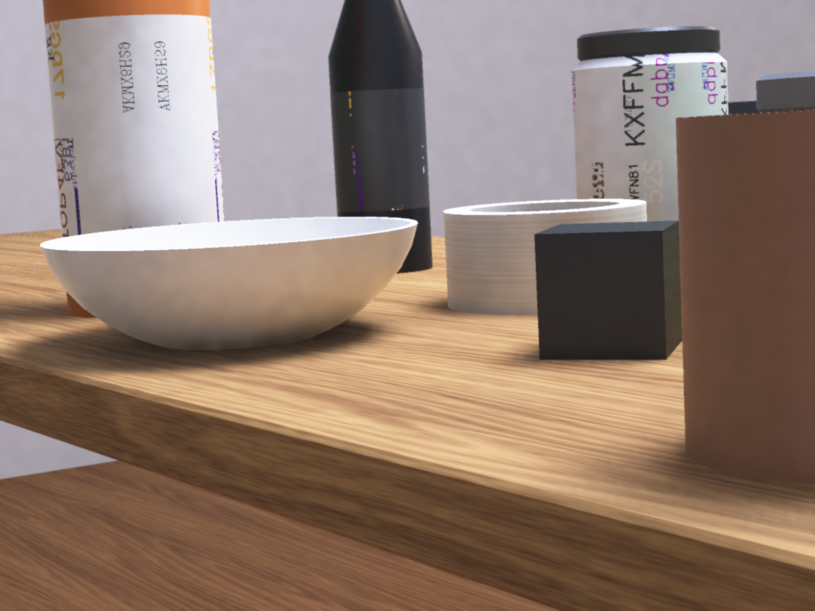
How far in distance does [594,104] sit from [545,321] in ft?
0.978

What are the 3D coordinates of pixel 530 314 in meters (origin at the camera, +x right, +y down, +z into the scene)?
(0.058, 0.004, 0.687)

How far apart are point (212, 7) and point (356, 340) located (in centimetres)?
338.2

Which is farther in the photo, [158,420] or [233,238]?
[233,238]

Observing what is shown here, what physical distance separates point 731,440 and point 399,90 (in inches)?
22.43

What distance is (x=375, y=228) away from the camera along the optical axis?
27.79 inches

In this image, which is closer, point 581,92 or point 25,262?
point 581,92

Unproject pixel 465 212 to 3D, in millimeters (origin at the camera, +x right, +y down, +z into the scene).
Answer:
(29, -46, 719)

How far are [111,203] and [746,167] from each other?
465mm

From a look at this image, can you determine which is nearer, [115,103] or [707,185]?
[707,185]

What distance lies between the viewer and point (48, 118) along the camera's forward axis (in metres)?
3.694

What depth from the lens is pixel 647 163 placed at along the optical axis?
0.810 m

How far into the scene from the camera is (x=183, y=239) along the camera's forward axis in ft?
2.396

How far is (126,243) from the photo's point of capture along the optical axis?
0.713 m

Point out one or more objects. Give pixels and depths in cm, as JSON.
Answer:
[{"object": "bowl", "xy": [232, 278], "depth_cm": 58.2}]

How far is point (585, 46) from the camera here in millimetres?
830

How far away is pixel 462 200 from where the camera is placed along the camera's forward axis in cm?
430.4

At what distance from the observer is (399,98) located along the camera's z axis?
90.4cm
